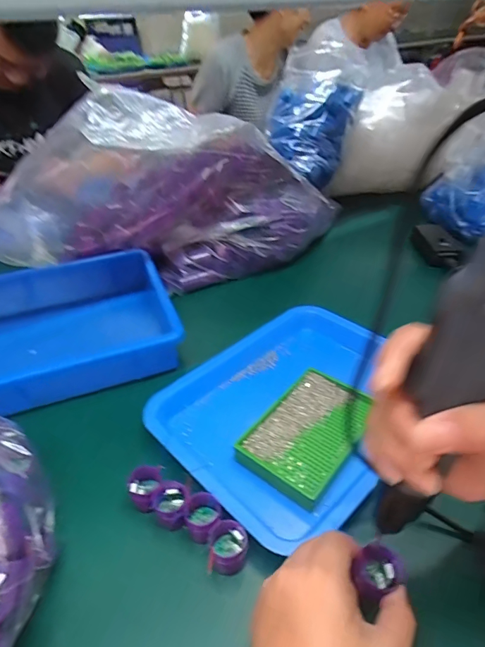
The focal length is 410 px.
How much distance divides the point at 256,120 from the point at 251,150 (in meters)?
0.864

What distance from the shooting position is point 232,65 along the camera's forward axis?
1245 mm

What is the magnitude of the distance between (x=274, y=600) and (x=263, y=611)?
11 mm

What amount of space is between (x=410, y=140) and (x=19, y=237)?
78.1 cm

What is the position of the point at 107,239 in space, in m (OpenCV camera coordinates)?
(-0.224, -0.140, 0.686)

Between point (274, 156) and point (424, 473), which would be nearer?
point (424, 473)

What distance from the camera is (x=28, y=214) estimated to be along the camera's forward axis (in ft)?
2.487

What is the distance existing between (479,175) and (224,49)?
833 millimetres

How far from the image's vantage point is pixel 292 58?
880mm

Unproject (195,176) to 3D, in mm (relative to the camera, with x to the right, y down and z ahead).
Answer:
(-82, -256, 720)

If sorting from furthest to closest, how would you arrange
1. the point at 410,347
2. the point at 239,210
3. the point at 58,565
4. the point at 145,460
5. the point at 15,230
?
the point at 15,230, the point at 239,210, the point at 145,460, the point at 58,565, the point at 410,347

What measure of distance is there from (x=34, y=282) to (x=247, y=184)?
35.6 centimetres

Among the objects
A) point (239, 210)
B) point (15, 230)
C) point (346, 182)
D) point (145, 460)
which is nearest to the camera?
point (145, 460)

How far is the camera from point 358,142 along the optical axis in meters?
0.894

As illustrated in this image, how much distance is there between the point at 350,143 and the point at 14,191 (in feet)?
2.192

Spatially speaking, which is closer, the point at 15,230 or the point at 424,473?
the point at 424,473

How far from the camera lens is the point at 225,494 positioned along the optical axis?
35.5 cm

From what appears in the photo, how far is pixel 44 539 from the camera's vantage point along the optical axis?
32.7cm

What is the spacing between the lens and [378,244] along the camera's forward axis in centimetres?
78.2

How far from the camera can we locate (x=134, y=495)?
36.4 cm

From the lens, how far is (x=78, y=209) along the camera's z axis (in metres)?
0.801

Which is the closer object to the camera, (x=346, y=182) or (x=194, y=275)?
(x=194, y=275)

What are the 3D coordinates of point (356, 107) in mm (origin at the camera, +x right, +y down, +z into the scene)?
(231, -438, 838)
